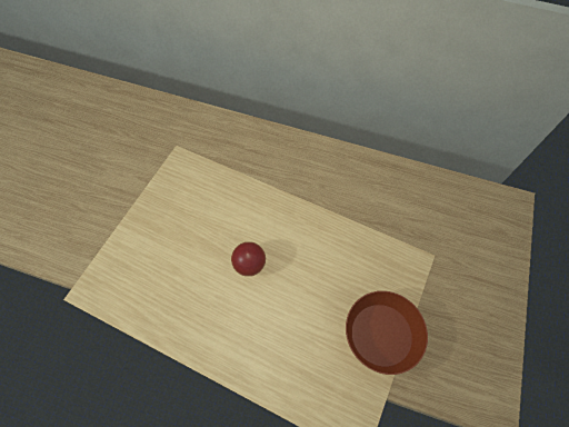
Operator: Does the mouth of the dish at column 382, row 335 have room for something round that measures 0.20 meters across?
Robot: Nope.
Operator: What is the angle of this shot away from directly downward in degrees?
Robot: 26
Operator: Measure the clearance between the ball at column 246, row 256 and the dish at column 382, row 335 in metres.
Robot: 0.18
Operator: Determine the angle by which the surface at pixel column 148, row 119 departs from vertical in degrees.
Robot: 90
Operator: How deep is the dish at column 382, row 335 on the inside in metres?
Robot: 0.04
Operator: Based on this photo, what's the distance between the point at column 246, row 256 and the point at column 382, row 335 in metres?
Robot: 0.29
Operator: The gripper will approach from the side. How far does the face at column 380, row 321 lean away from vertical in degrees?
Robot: 90
